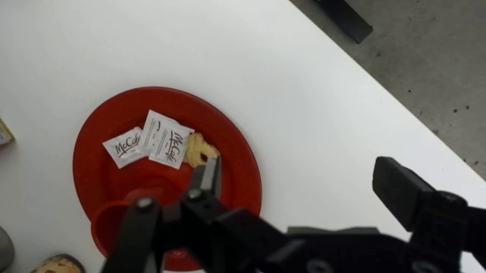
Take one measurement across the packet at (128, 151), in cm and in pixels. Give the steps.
True span: about 4.0 cm
Edges: (121, 135), (133, 161)
Span in the image = sqrt((133 - 121)^2 + (161 - 135)^2) = 29 px
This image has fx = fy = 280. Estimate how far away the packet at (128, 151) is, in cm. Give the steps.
Depth = focal length * true span / span in the image = 280 * 4.0 / 29 = 38.6 cm
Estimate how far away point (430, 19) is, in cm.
105.2
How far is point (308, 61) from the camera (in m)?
0.320
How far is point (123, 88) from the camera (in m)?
0.371
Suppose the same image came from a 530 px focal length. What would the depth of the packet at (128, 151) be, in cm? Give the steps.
Depth = focal length * true span / span in the image = 530 * 4.0 / 29 = 73.1 cm
